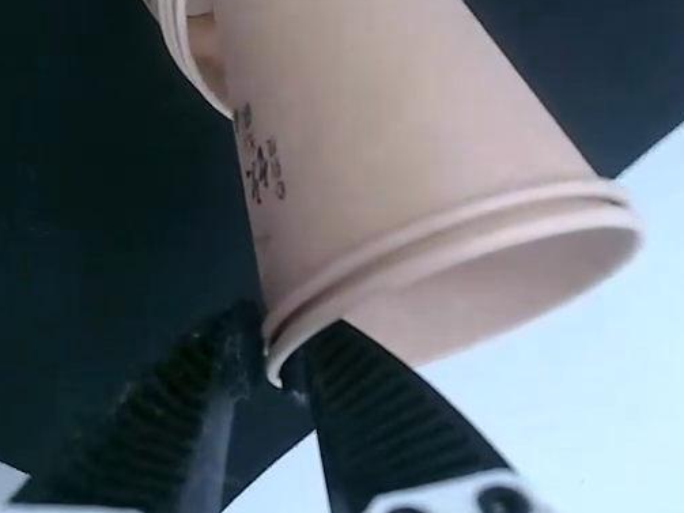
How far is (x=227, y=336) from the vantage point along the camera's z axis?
117 mm

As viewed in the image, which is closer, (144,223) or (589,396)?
(144,223)

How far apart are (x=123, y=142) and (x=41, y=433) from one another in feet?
0.63

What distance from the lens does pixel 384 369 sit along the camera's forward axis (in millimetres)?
108

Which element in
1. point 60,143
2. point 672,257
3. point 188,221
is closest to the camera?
point 60,143

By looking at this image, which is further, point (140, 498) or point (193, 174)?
point (193, 174)

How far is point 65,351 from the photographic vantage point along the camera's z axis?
13.03 inches

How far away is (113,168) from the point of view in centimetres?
27.9

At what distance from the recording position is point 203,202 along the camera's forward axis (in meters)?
0.32

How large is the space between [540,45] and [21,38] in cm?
24.1

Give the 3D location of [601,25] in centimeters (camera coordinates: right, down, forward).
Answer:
(13.6, -12.1, 32.6)

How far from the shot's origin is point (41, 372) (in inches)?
13.00

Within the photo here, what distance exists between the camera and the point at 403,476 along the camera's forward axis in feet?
0.29

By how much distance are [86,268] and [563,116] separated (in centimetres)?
27.5

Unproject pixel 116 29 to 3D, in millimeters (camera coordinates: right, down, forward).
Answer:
(-91, -91, 241)

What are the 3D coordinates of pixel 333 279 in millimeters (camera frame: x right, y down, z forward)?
(-1, 4, 108)

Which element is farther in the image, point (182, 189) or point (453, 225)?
point (182, 189)

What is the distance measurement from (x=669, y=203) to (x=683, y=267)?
0.06 metres

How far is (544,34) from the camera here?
12.25 inches

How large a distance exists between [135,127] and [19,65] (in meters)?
0.06

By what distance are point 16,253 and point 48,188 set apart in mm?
36

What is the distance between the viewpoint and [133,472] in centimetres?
8.8

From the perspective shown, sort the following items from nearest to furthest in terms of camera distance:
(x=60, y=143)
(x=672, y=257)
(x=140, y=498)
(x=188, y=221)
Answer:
(x=140, y=498), (x=60, y=143), (x=188, y=221), (x=672, y=257)
